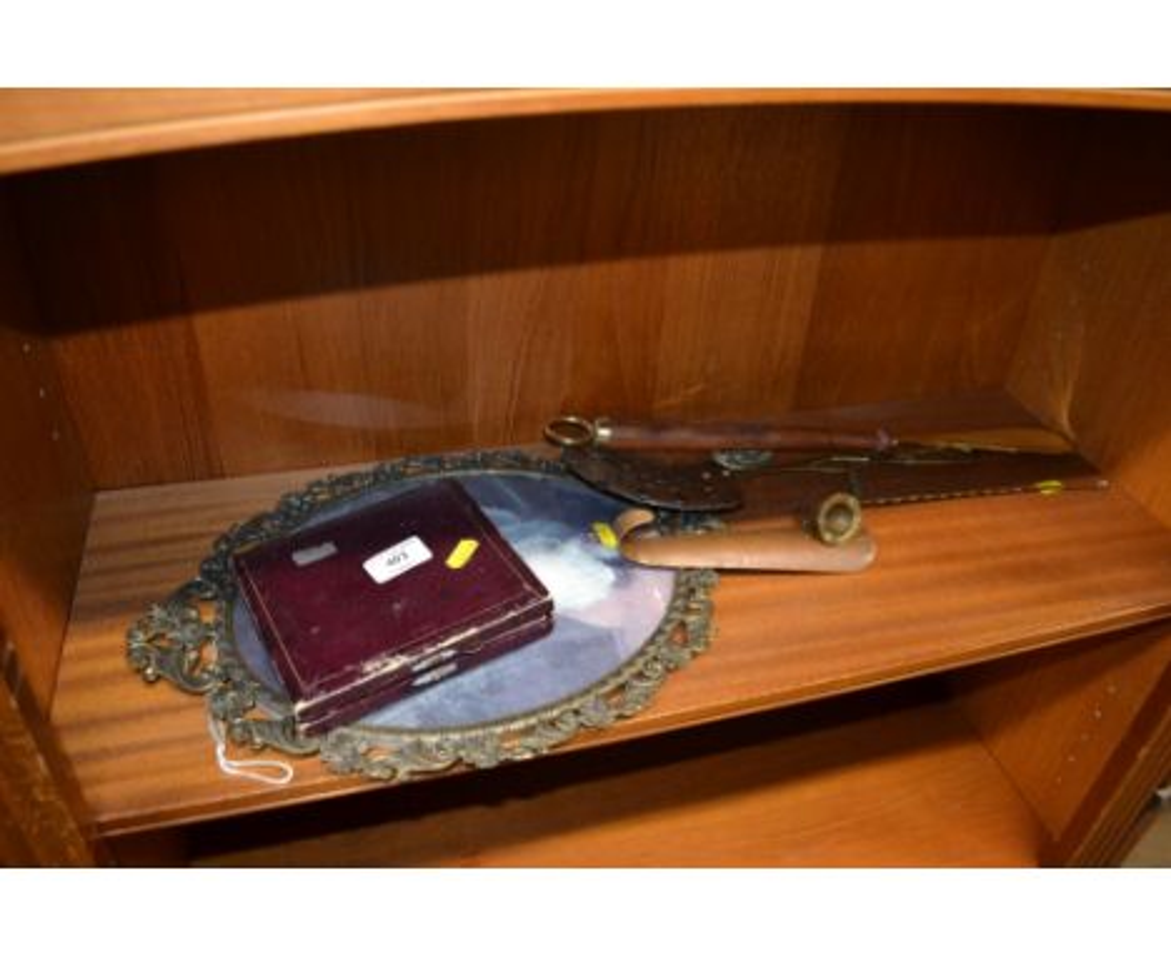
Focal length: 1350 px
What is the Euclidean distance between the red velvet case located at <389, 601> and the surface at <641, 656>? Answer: Roughly 16 centimeters.
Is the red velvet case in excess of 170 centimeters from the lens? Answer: No.
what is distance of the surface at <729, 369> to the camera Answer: Roughly 104 centimeters.
